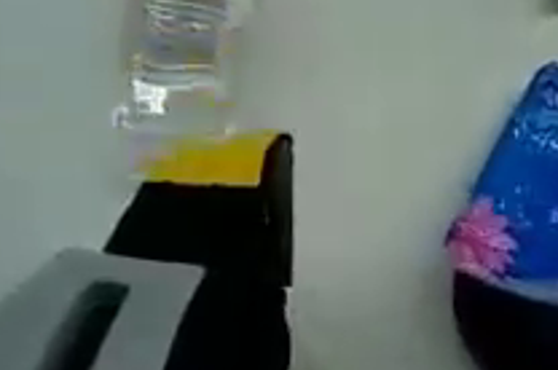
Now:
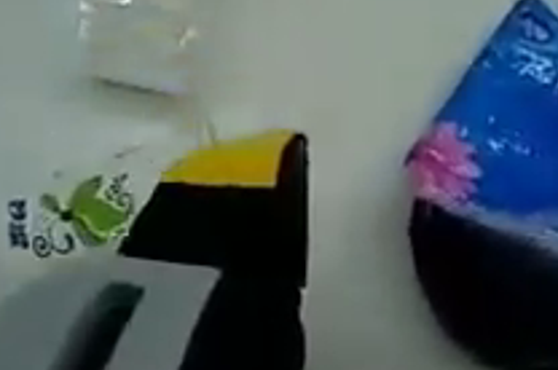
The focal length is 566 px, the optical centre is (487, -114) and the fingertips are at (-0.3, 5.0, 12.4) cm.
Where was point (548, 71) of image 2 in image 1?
out of view
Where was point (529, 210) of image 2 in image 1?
out of view
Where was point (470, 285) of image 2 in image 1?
[512, 351]
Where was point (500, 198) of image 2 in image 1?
[534, 268]
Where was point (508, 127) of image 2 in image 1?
[537, 196]
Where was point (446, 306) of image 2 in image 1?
out of view
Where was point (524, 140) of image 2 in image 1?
[553, 209]
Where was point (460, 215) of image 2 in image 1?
[499, 288]
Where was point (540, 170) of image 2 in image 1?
out of view
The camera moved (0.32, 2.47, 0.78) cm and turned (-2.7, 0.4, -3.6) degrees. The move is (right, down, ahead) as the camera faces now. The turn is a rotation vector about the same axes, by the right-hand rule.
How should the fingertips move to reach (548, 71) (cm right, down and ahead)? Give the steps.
Same point in image 1: out of view, so can't triangulate
Depth by eye ≈ 22.4 cm
Right of the camera ≈ 2.5 cm
Down from the camera ≈ 7.6 cm
Offset = (right, down, depth) - fingertips = (2.5, 7.6, 22.4) - (-0.3, 5.0, 12.4) = (2.8, 2.6, 10.0) cm
Between the fingers? no
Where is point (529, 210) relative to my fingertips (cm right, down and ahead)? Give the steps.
Same point in image 1: out of view, so can't triangulate
Depth by eye ≈ 15.3 cm
Right of the camera ≈ 1.3 cm
Down from the camera ≈ 9.9 cm
Offset = (right, down, depth) - fingertips = (1.3, 9.9, 15.3) - (-0.3, 5.0, 12.4) = (1.6, 4.9, 2.9) cm
Between the fingers? no
